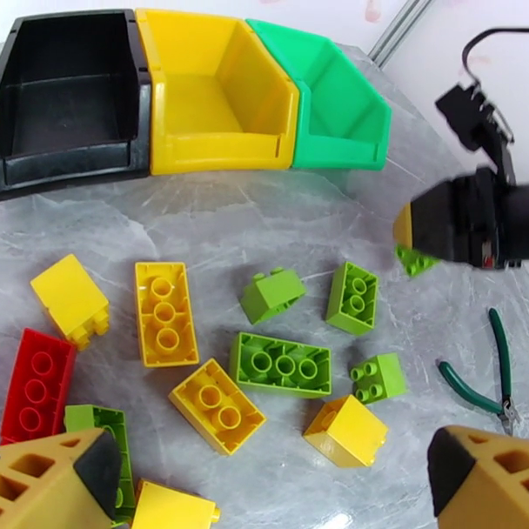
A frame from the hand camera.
Left or right: which way does the yellow bin at x=217, y=157 travel to reach the black bin at x=69, y=170 in this shot? Format: JSON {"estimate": "left"}
After a forward step of 5 inches, would the gripper's fingertips sit beyond the yellow bin at x=217, y=157? Format: JSON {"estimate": false}
